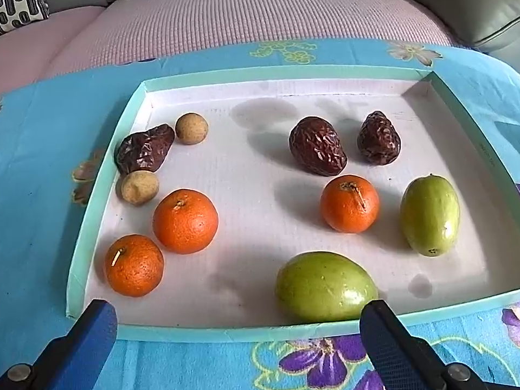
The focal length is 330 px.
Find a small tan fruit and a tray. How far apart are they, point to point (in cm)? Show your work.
Small tan fruit: pixel (139, 186), depth ≈ 21.6 cm
Tray: pixel (214, 294), depth ≈ 18.5 cm
Offset across the image ≈ 8.3 cm
Depth offset = 21.6 − 18.5 = 3.1 cm
Total distance = √(offset across the image² + depth offset²) = √(8.3² + 3.1²) = 8.9 cm
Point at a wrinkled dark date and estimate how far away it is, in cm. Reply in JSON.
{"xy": [145, 149], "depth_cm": 22.5}
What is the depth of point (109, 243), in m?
0.209
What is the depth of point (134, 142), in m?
0.227
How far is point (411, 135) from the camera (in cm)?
25.0
